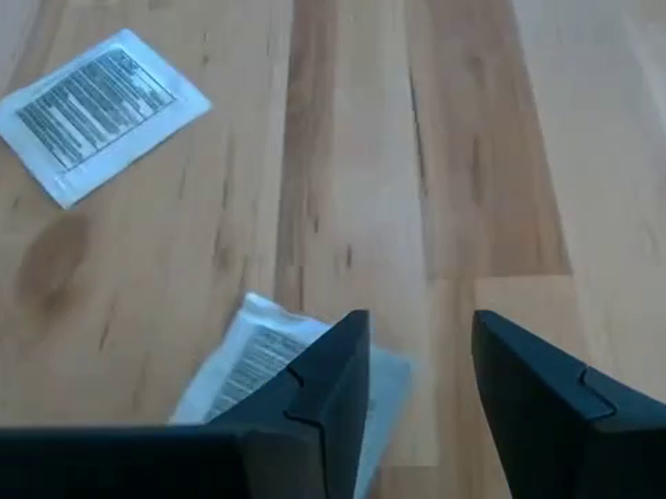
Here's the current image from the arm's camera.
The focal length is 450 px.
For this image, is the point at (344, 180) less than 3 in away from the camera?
No.
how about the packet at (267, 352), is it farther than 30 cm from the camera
No.
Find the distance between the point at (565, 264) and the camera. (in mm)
Around 129 mm.
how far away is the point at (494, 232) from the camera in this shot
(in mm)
Around 135 mm.
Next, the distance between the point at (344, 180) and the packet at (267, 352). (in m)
Around 0.060 m.
